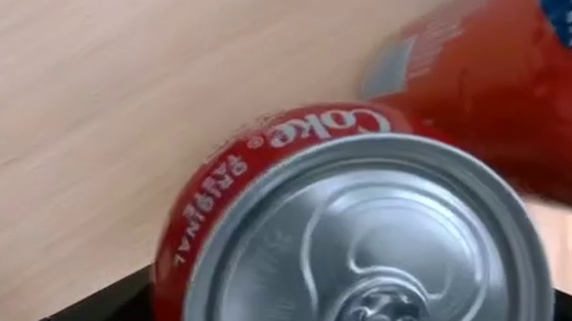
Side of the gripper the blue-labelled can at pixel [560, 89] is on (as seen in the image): right
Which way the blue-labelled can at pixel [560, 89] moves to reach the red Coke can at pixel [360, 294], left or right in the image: left.
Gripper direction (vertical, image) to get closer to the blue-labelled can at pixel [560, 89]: up.
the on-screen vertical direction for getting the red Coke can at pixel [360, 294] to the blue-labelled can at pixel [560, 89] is up
